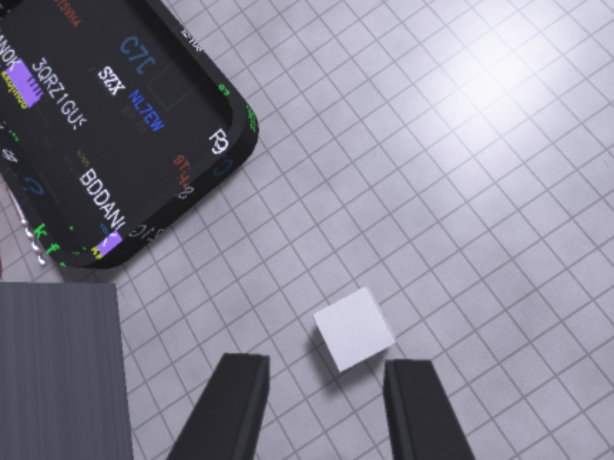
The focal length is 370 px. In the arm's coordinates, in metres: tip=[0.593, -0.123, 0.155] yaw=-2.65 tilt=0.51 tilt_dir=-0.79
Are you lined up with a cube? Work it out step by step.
Cube: at (354, 328)
Going straight down, the gripper lands at: (352, 338)
Gap right in the image ≈ 0.001 m
Gap up in the image ≈ 0.003 m
Image right, in the arm's axes = (cos(yaw), sin(yaw)) = (cos(-2.65), sin(-2.65)) = (-0.882, -0.472)
Image up, in the arm's axes = (-sin(yaw), cos(yaw)) = (0.472, -0.882)
Move = gap right × image right + gap up × image up = 0.001 × (-0.882, -0.472) + 0.003 × (0.472, -0.882) = (0.001, -0.003) m
New position = tip + move = (0.593, -0.123) + (0.001, -0.003) = (0.594, -0.126) m
Length of the move = √(0.001² + (-0.003)²) = 0.003 m
Lined up (within 0.02 m)? 0.003 < 0.02, so yes
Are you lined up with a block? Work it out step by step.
Block: at (2, 420)
Going straight down, the gripper lands at: (352, 338)
Gap right in the image ≈ -0.115 m
Gap up in the image ≈ -0.028 m
Image right, in the arm's axes = (cos(yaw), sin(yaw)) = (cos(-2.65), sin(-2.65)) = (-0.882, -0.472)
Image up, in the arm's axes = (-sin(yaw), cos(yaw)) = (0.472, -0.882)
Move = gap right × image right + gap up × image up = -0.115 × (-0.882, -0.472) + (-0.028) × (0.472, -0.882) = (0.088, 0.079) m
New position = tip + move = (0.593, -0.123) + (0.088, 0.079) = (0.681, -0.044) m
Length of the move = √(0.088² + 0.079²) = 0.118 m
Lined up (within 0.02 m)? 0.118 ≥ 0.02, so no
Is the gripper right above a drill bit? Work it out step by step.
Drill bit: at (27, 228)
Going straight down, the gripper lands at: (352, 338)
Gap right in the image ≈ -0.183 m
Gap up in the image ≈ 0.046 m
Image right, in the arm's axes = (cos(yaw), sin(yaw)) = (cos(-2.65), sin(-2.65)) = (-0.882, -0.472)
Image up, in the arm's axes = (-sin(yaw), cos(yaw)) = (0.472, -0.882)
Move = gap right × image right + gap up × image up = -0.183 × (-0.882, -0.472) + 0.046 × (0.472, -0.882) = (0.183, 0.046) m
New position = tip + move = (0.593, -0.123) + (0.183, 0.046) = (0.776, -0.077) m
Length of the move = √(0.183² + 0.046²) = 0.189 m
Lined up (within 0.02 m)? 0.189 ≥ 0.02, so no
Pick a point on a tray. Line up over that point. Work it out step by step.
Tray: at (90, 97)
Going straight down, the gripper lands at: (352, 338)
Gap right in the image ≈ -0.157 m
Gap up in the image ≈ 0.122 m
Image right, in the arm's axes = (cos(yaw), sin(yaw)) = (cos(-2.65), sin(-2.65)) = (-0.882, -0.472)
Image up, in the arm's axes = (-sin(yaw), cos(yaw)) = (0.472, -0.882)
Move = gap right × image right + gap up × image up = -0.157 × (-0.882, -0.472) + 0.122 × (0.472, -0.882) = (0.196, -0.034) m
New position = tip + move = (0.593, -0.123) + (0.196, -0.034) = (0.789, -0.157) m
Length of the move = √(0.196² + (-0.034)²) = 0.199 m
Already lined up (within 0.02 m)? 0.199 ≥ 0.02, so no
